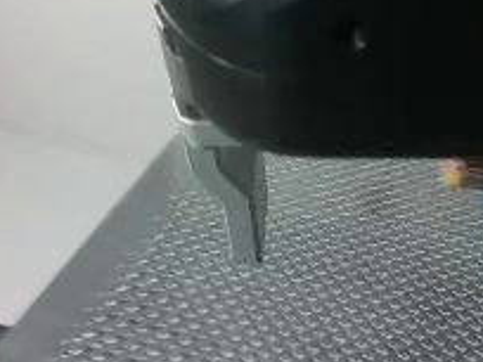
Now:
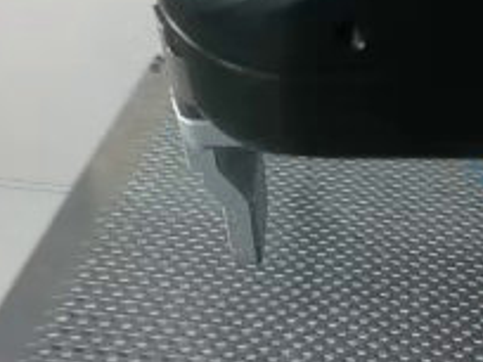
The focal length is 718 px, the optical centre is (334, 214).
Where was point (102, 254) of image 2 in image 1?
[172, 230]
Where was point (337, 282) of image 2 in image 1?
[395, 292]
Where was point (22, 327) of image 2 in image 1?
[80, 291]
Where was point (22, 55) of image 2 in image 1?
[118, 25]
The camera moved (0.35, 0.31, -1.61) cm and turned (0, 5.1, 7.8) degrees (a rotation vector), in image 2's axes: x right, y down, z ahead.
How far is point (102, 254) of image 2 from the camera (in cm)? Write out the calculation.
In image 1: (172, 230)
Lens distortion: small
Without the rotation = (172, 230) rotated by (0, -5.1, -7.8) degrees = (107, 257)
Disparity in x = 107 - 102 = 5 px, too small to triangulate
Estimated depth ≈ 74.6 cm
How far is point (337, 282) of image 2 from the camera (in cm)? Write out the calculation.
In image 1: (395, 292)
Lens distortion: small
Without the rotation = (395, 292) rotated by (0, -5.1, -7.8) degrees = (341, 287)
Disparity in y = 287 - 282 = 5 px, too small to triangulate
Estimated depth ≈ 73.8 cm
